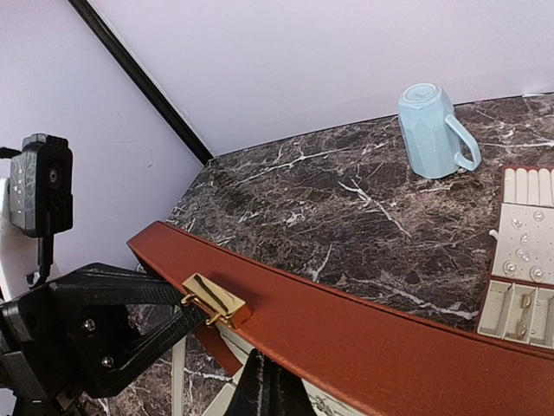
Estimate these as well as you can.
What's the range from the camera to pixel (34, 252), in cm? That's 13 cm.
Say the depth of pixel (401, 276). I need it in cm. Estimated at 30 cm.
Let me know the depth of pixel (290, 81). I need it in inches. Depth: 23 in.
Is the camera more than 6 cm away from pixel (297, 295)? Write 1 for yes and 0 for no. 1
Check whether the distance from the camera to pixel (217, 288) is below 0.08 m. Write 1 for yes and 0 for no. 0
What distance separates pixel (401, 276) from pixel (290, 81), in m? Looks like 0.45 m.
